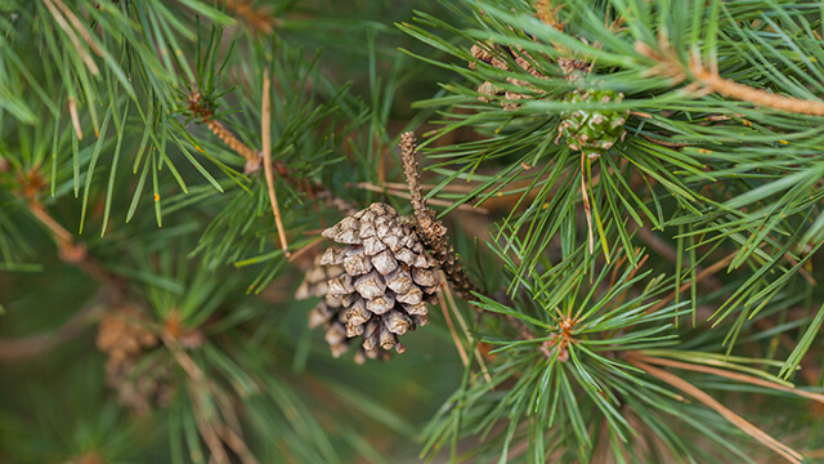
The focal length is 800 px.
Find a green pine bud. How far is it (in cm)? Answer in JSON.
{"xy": [592, 123], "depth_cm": 21.7}
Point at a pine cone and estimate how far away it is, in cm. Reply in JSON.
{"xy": [379, 277], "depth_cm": 22.9}
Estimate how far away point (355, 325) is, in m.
0.228
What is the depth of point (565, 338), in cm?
24.4
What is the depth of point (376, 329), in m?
0.235
